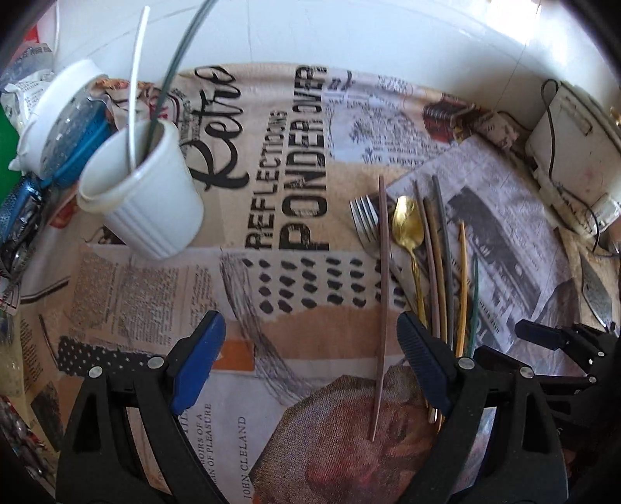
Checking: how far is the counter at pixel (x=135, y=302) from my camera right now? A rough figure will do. Approximately 16 centimeters.
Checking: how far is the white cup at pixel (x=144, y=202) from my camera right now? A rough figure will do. Approximately 12 centimeters.
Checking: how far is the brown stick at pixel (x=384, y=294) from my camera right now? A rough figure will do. Approximately 18 centimeters.
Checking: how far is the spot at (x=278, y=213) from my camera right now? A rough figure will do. Approximately 21 centimeters.
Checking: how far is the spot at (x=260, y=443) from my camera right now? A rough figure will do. Approximately 13 centimeters.
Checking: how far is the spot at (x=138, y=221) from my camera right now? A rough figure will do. Approximately 13 centimeters.
